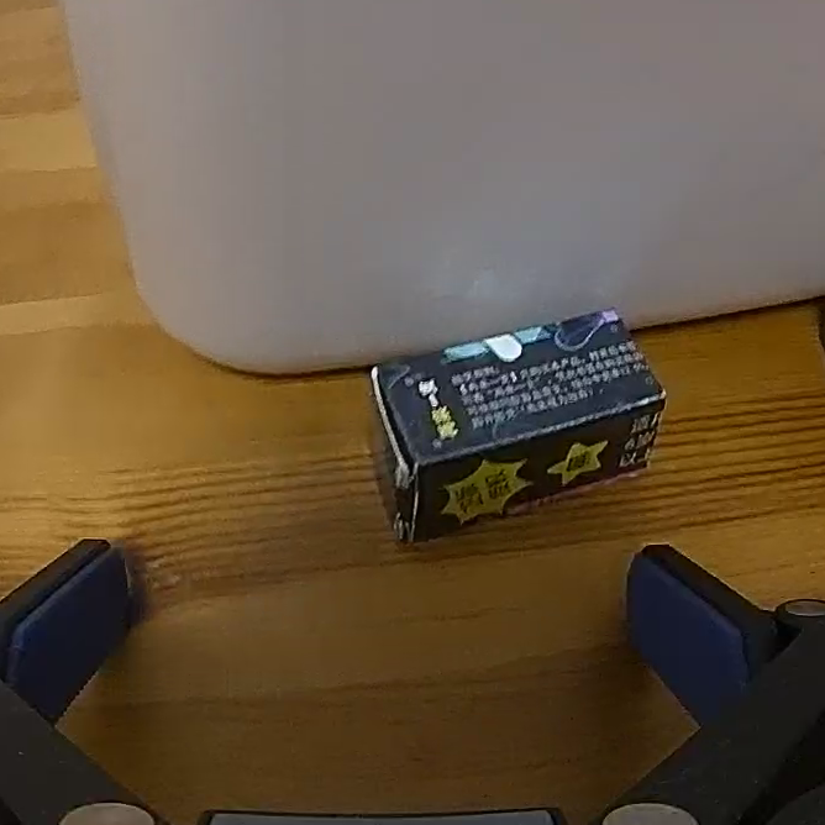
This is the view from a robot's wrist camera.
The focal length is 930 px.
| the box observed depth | 15.6cm |
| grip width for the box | 3.2cm |
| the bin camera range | 13.2cm |
